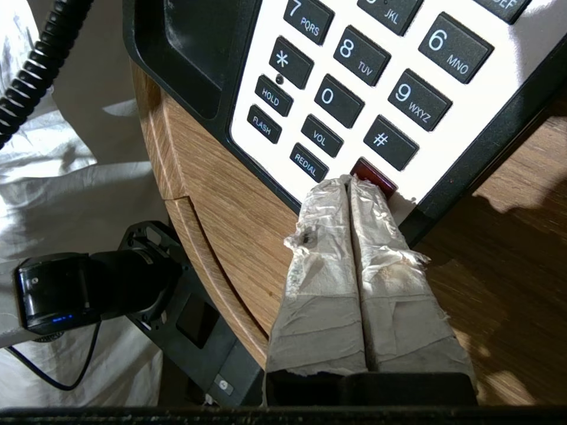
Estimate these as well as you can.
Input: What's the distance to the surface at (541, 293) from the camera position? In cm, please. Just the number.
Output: 12.7
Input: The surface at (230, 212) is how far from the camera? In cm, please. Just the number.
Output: 20.5
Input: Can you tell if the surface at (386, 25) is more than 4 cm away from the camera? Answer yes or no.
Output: Yes
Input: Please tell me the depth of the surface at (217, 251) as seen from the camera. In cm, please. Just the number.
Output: 22.4
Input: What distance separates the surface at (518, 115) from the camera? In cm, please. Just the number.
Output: 8.5
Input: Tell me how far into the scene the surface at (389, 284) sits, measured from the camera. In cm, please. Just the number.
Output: 8.4
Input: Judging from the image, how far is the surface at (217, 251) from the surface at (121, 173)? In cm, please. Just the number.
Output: 46.5
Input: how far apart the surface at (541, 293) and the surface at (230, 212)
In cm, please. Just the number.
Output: 14.6
